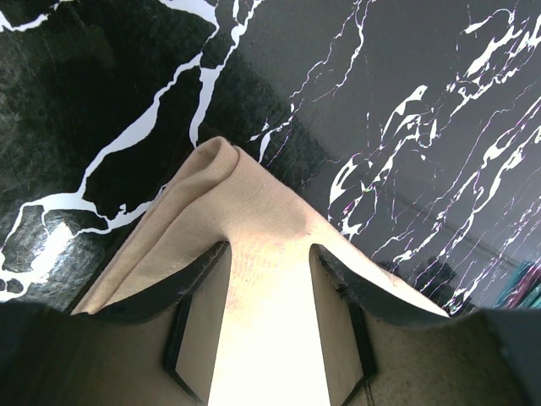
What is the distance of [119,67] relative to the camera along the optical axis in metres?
0.10

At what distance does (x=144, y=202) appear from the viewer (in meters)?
0.12

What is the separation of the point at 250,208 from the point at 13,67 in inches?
3.51

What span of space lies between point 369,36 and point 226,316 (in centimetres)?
15.2

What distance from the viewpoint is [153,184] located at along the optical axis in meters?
0.12

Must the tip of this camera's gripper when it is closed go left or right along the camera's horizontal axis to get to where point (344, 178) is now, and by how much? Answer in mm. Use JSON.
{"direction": "right", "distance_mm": 40}

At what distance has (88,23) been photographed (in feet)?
0.29

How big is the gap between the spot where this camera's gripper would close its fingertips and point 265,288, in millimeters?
38

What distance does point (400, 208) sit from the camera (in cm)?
21.6

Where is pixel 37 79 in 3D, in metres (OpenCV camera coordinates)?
(-0.064, -0.034, 0.089)

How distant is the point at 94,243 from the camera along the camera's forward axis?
120mm

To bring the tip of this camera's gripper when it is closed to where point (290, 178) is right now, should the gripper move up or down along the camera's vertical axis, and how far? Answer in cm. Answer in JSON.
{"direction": "up", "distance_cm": 3.2}

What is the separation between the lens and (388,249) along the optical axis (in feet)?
0.77

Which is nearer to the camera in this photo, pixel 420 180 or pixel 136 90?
pixel 136 90

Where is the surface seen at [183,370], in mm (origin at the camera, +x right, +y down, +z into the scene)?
(-21, 40, 80)

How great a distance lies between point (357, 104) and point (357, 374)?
11.9 cm

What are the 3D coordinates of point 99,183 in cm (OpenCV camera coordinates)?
(-5.8, -0.7, 11.0)

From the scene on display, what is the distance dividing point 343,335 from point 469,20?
6.70 inches

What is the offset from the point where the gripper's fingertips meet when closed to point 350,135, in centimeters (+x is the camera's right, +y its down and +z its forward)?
(4.0, -5.4, 1.1)

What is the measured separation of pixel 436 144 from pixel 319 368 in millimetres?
193

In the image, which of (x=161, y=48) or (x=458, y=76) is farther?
(x=458, y=76)

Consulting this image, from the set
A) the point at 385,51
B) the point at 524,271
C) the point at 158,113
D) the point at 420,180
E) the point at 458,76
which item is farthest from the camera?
the point at 524,271

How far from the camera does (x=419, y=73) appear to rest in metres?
0.16

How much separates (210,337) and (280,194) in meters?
0.06

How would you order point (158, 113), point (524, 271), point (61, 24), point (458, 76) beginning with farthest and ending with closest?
point (524, 271)
point (458, 76)
point (158, 113)
point (61, 24)

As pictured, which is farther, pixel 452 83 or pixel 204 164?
pixel 452 83

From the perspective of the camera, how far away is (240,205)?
13.9cm
